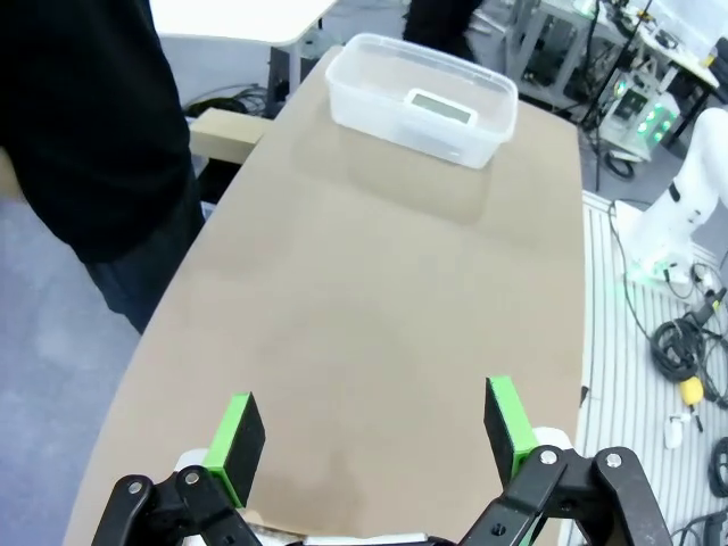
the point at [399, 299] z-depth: 56 cm
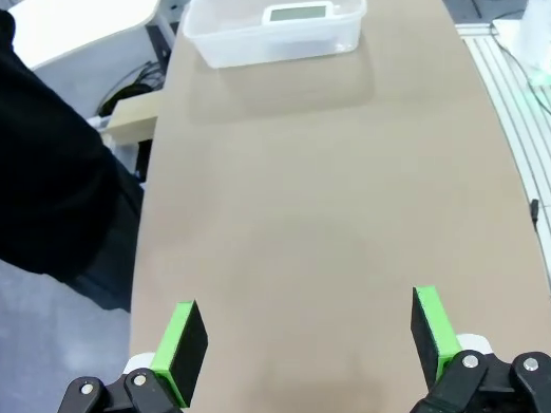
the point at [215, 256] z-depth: 55 cm
